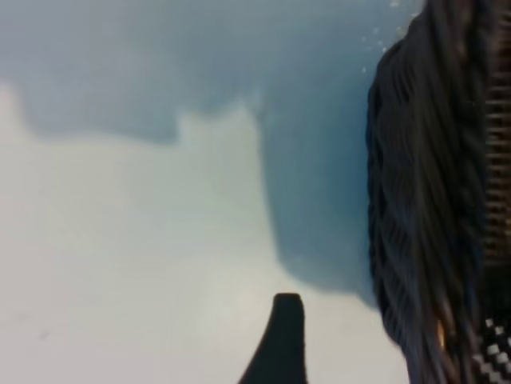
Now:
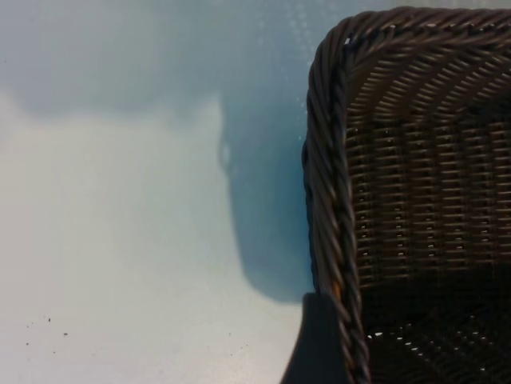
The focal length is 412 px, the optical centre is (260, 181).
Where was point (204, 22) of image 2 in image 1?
out of view
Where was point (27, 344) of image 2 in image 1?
out of view
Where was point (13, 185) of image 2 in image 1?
out of view
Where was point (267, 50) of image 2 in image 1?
out of view
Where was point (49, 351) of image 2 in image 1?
out of view
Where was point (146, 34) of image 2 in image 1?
out of view
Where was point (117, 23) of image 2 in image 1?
out of view
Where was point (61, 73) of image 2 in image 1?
out of view
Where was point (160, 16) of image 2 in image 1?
out of view
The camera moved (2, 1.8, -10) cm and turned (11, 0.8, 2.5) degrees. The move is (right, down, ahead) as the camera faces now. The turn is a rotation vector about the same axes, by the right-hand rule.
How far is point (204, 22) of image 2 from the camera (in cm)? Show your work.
Same point in image 1: out of view, so can't triangulate
Depth ≈ 29.0 cm
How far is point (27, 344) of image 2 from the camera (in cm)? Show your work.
Same point in image 1: out of view, so can't triangulate
Depth ≈ 26.2 cm
